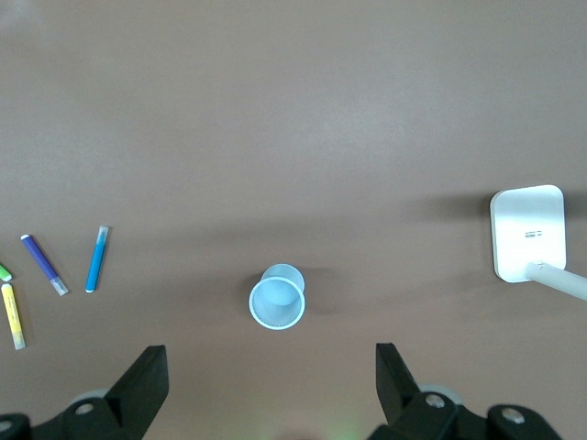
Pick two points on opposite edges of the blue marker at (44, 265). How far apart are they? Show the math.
True span ≈ 13.3 cm
Edge pixels: (24, 234), (64, 294)
Apparent span = √((64 - 24)² + (294 - 234)²) = 72 px
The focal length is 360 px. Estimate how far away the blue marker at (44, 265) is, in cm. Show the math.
Distance from the camera = focal length · true span / apparent span = 360 · 13.3 / 72 = 66.5 cm
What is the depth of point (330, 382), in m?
0.694
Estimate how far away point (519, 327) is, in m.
0.663
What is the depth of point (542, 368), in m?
0.673
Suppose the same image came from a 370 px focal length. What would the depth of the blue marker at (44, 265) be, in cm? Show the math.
Distance from the camera = focal length · true span / apparent span = 370 · 13.3 / 72 = 68.3 cm
